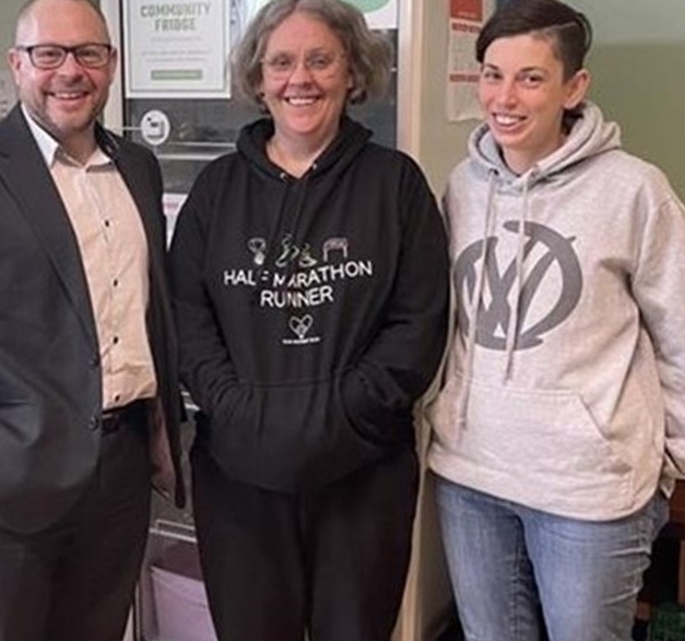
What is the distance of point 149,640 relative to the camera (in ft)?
8.43

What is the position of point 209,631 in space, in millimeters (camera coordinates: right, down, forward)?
(-303, 707, 2521)

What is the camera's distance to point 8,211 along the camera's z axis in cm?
169

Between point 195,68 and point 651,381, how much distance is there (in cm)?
116

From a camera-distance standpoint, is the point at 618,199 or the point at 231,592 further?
the point at 231,592

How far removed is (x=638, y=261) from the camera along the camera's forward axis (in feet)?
5.43

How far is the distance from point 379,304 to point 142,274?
1.33ft

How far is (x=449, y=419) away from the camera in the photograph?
71.4 inches

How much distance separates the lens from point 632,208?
5.40 ft

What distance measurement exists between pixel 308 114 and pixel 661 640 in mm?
1173

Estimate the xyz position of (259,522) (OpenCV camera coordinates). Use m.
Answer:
(-0.14, 0.35, 1.90)

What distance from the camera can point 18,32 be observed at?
173 cm

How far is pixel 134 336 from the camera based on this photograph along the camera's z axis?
6.01ft

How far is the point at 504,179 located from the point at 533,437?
1.32 ft

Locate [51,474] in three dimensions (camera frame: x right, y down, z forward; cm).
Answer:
(-45, 24, 172)

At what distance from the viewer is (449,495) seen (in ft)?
6.10

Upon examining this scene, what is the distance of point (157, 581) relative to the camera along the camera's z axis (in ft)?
8.40

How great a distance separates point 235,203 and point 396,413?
0.44 meters

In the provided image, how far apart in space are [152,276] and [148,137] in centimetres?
63
